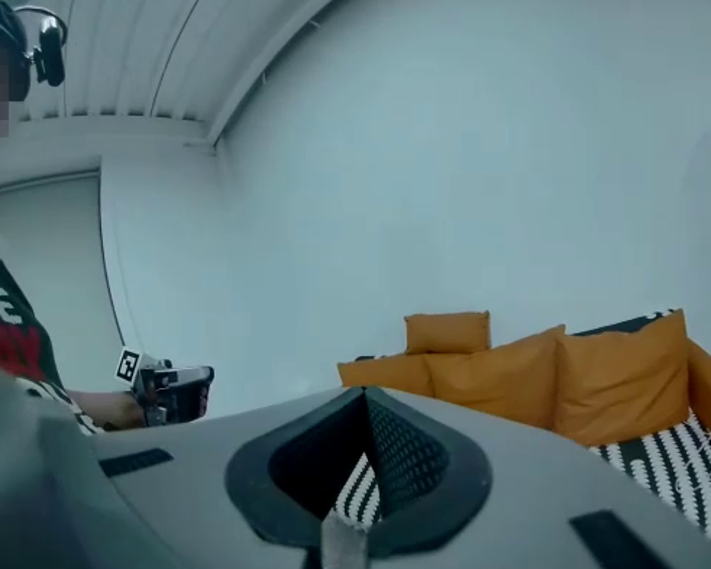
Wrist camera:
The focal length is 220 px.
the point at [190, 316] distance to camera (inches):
52.6
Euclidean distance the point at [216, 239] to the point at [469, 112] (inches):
70.6
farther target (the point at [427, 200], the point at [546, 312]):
point at [427, 200]
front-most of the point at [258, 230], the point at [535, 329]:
point at [535, 329]
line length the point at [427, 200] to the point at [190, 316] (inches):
64.3
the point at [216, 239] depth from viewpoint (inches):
61.1
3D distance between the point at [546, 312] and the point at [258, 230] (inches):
68.4
